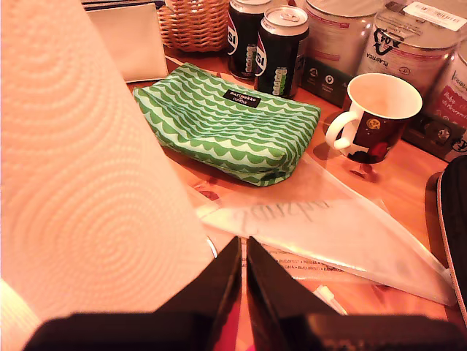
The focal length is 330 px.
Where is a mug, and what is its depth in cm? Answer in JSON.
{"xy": [381, 102], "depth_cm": 40.6}
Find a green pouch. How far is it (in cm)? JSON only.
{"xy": [252, 134], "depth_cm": 37.2}
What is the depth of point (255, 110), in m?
0.44
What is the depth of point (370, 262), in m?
0.33
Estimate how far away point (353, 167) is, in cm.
41.1
